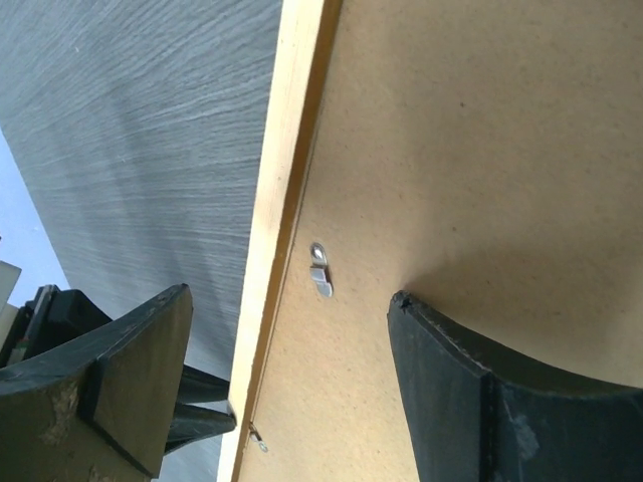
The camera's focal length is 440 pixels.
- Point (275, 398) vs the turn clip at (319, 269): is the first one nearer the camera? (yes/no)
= no
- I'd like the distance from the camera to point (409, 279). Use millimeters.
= 146
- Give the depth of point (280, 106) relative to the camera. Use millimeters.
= 154
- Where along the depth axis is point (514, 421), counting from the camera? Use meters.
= 0.066
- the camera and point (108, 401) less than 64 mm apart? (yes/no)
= no
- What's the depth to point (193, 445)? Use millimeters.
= 416
